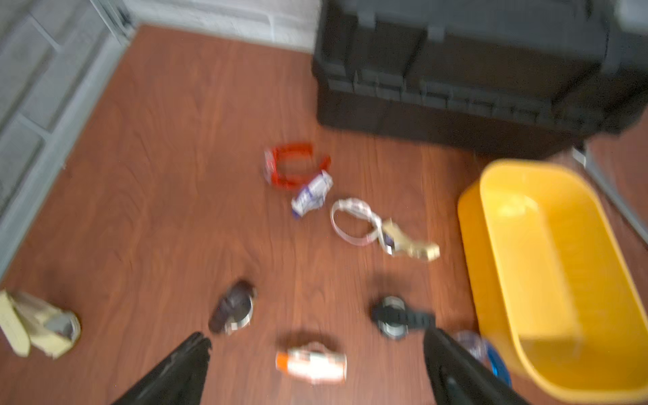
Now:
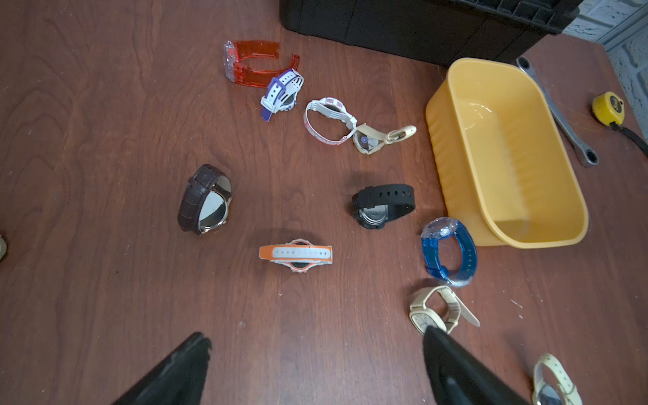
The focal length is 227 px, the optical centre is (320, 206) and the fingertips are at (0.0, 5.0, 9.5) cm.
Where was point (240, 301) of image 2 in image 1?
[255, 403]
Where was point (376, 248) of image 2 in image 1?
[395, 360]
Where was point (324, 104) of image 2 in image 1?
[351, 205]
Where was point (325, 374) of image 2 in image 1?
out of view
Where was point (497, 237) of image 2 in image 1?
[533, 374]
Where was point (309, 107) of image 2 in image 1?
[337, 207]
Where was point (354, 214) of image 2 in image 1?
[373, 321]
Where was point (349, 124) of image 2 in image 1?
[375, 223]
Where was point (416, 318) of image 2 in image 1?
out of view
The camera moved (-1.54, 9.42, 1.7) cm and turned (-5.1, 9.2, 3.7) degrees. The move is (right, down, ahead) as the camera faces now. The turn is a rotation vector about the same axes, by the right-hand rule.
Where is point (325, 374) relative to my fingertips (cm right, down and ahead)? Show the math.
Same point in image 1: out of view, so can't triangulate
Depth ≈ 23.3 cm
Right of the camera ≈ 0.6 cm
Down from the camera ≈ 16.2 cm
From the fingertips = (right, down, depth) - fingertips = (0.6, 16.2, 23.3) - (0.0, 5.0, 9.5) = (0.6, 11.2, 13.8) cm
Between the fingers? no
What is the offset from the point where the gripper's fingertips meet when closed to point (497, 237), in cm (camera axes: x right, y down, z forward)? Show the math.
Same point in image 1: (533, 374)
Lens distortion: small, but non-square pixels can throw off triangulation
Depth ≈ 26.1 cm
Right of the camera ≈ 20.5 cm
Down from the camera ≈ 3.4 cm
From the fingertips = (right, down, depth) - fingertips = (20.5, 3.4, 26.1) - (0.0, 5.0, 9.5) = (20.5, -1.6, 16.6) cm
Between the fingers? no
